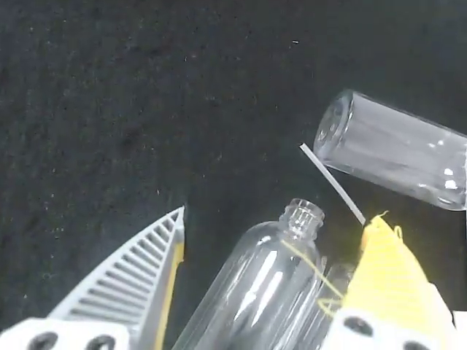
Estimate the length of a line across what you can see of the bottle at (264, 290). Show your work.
Real span ≈ 4.2 cm
Opposite edges: (224, 265), (305, 315)
Span in pixels = √((305 − 224)² + (315 − 265)²) = 95 px
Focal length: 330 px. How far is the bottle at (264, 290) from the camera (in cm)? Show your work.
Depth = focal length × real span / span in pixels = 330 × 4.2 / 95 = 14.6 cm
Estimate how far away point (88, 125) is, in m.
0.183
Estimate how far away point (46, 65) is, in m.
0.190
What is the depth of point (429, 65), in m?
0.232
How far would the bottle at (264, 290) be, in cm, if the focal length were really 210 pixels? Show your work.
Depth = focal length × real span / span in pixels = 210 × 4.2 / 95 = 9.3 cm
